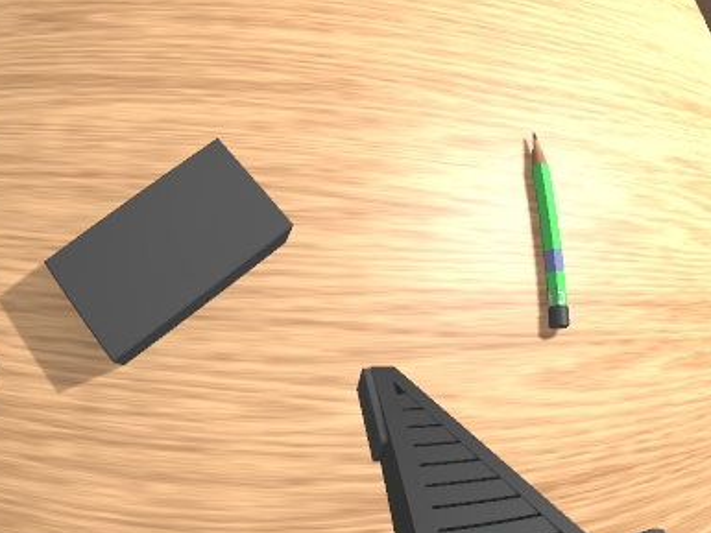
Which is further into the scene, the pencil at pixel (549, 238) or the box at pixel (168, 251)? Reply in plain English.
Comparing the box at pixel (168, 251) and the pencil at pixel (549, 238), the more distant object is the pencil.

From the camera, how far is point (117, 439) in millimetres? Reply in plain English.
Point (117, 439) lies at roughly 192mm from the camera.

Is the camera closer to point (165, 72) than to point (78, 286)? Yes or no?
no

Does point (335, 266) appear deeper in the image than point (529, 152)? Yes or no?
no

Give the depth of point (178, 19) relative to the camera. (Unit: millimetres) Reply in plain English.
Point (178, 19) appears at a camera distance of 247mm.

the depth at point (405, 26) in millimetres? Reply in plain English.
The distance between the lens and point (405, 26) is 281mm.

Tell me how far it is between the pencil at pixel (549, 238) and point (117, 439). (Unit: millimetres) Reply in plain English.
The Euclidean distance from the pencil at pixel (549, 238) to point (117, 439) measures 223mm.

Estimate the distance that separates the box at pixel (168, 251) and point (335, 266). (Unit: millimetres) Reply in plain English.
The real-world distance between the box at pixel (168, 251) and point (335, 266) is approximately 76mm.

